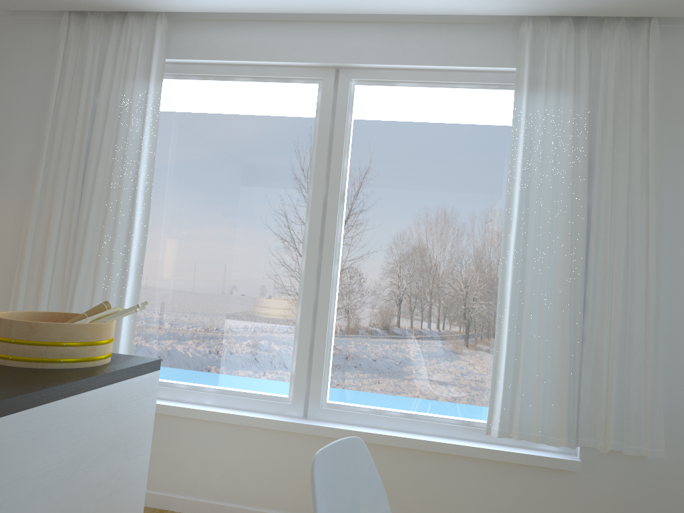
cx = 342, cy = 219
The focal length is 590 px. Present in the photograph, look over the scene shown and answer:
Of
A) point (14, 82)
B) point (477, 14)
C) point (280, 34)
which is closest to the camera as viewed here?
point (477, 14)

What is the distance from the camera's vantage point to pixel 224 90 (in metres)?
3.44

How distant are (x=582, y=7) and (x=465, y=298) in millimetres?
1547

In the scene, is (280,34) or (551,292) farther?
(280,34)

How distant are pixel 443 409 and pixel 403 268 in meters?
0.75

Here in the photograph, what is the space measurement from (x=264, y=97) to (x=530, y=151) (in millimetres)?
1496

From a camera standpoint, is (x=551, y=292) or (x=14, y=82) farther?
(x=14, y=82)

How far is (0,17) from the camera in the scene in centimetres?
364

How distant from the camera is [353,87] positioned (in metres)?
3.30

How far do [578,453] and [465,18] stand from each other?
227cm

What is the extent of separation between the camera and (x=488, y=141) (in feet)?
10.3

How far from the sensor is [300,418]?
311 centimetres

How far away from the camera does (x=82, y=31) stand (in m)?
3.49

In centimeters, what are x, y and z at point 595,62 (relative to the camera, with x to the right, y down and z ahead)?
(128, -79, 299)

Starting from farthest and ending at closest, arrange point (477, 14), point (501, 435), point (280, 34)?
point (280, 34) → point (477, 14) → point (501, 435)

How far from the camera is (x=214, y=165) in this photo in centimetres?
340

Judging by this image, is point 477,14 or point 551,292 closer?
point 551,292

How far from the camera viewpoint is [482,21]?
313 cm

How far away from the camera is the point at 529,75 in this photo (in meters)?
2.99

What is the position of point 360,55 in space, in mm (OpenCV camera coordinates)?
(100, -893, 3229)

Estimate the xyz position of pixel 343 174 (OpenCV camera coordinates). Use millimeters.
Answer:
(6, -245, 3251)

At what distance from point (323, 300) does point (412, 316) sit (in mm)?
480

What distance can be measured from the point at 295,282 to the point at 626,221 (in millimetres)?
1706
